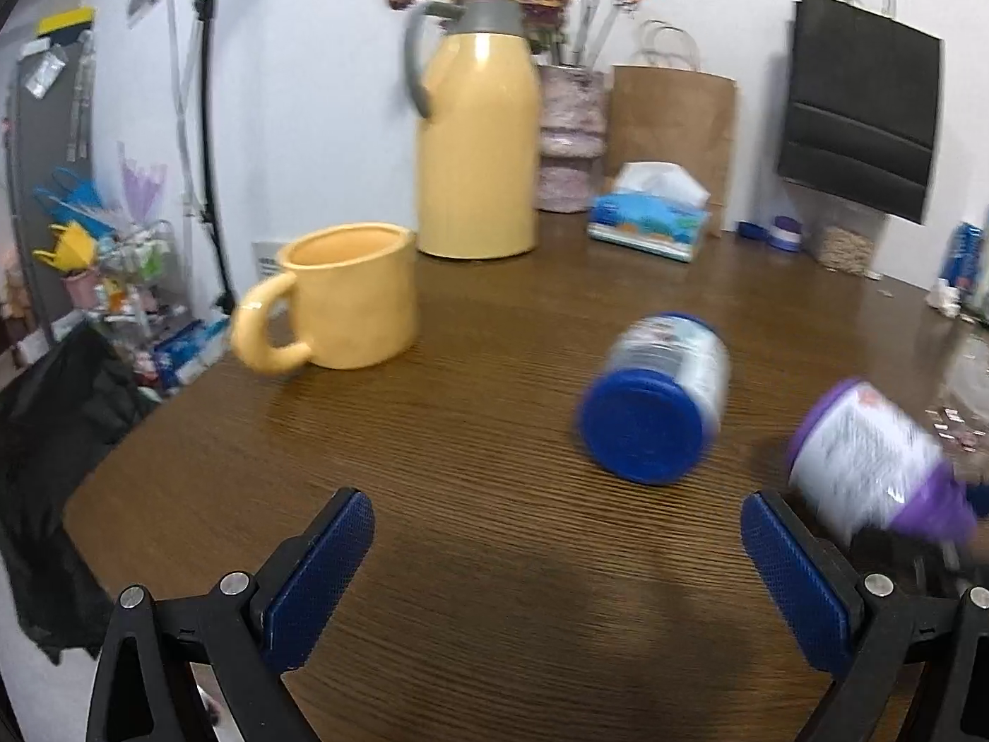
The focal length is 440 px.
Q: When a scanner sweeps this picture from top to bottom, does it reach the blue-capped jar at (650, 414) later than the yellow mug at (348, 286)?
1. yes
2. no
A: 1
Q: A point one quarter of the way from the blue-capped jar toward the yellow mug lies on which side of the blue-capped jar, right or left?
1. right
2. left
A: 2
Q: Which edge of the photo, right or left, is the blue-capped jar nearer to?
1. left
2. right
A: 2
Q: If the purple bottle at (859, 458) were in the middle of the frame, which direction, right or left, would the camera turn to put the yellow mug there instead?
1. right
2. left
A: 2
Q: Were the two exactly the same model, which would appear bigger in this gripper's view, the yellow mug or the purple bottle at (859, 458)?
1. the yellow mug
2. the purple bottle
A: 2
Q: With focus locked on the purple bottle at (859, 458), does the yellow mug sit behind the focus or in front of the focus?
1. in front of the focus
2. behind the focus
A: 2
